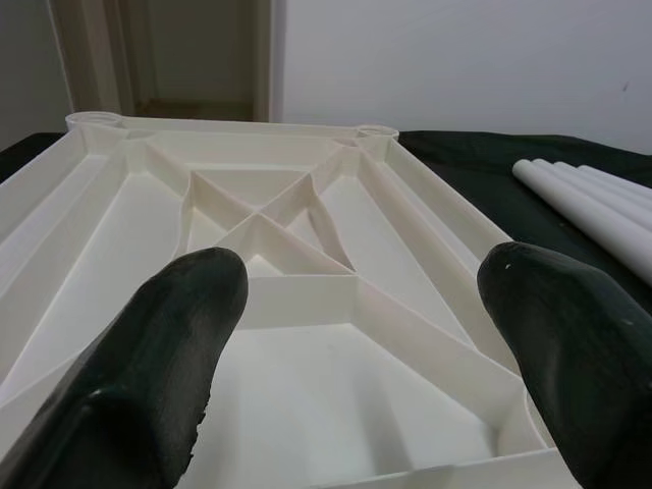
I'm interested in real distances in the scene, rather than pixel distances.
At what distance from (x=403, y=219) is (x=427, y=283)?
0.308ft

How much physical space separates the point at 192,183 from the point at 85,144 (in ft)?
0.48

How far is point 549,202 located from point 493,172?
3.99 inches

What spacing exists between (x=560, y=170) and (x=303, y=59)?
1.185 feet

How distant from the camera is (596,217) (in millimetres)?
391

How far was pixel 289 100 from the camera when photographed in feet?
1.92

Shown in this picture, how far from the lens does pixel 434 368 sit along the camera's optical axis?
0.20m

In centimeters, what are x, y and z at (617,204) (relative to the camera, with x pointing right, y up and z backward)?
(29.1, 4.1, -42.2)

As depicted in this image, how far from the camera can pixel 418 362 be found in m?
0.21

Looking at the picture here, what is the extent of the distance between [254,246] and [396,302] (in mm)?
110

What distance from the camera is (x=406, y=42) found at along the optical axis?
1.870ft

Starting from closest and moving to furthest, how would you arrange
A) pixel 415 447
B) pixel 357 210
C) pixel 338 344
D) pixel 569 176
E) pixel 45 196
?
pixel 415 447 → pixel 338 344 → pixel 45 196 → pixel 357 210 → pixel 569 176

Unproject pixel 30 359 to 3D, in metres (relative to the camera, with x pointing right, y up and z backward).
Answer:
(-0.130, -0.049, -0.174)

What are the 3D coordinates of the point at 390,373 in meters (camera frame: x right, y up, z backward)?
(0.028, -0.063, -0.202)

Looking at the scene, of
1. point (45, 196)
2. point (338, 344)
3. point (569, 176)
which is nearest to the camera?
point (338, 344)

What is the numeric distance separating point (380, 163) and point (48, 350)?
39.4 centimetres

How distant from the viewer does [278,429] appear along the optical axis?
0.17 meters

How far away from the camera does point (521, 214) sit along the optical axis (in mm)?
434

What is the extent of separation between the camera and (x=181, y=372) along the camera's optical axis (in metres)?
0.07

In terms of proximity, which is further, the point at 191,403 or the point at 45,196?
the point at 45,196

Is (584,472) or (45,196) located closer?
(584,472)

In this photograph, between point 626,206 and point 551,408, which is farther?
point 626,206

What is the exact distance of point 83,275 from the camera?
0.23m
